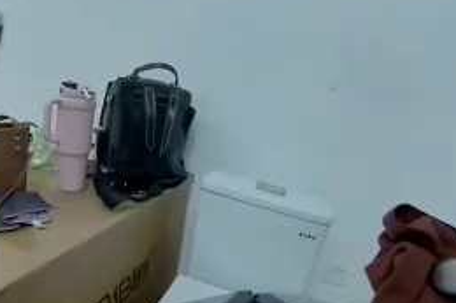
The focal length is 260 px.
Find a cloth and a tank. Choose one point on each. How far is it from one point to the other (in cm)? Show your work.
Cloth: at (418, 263), depth ≈ 17.1 cm
Tank: at (262, 233), depth ≈ 68.3 cm
Offset in the image plane ≈ 14.5 cm
Depth offset = 68.3 - 17.1 = 51.2 cm
Distance = sqrt(offset in the image plane^2 + depth offset^2) = sqrt(14.5^2 + 51.2^2) = 53.2 cm
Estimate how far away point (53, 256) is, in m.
0.364
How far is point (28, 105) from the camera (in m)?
1.019
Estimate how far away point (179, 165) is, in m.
0.806
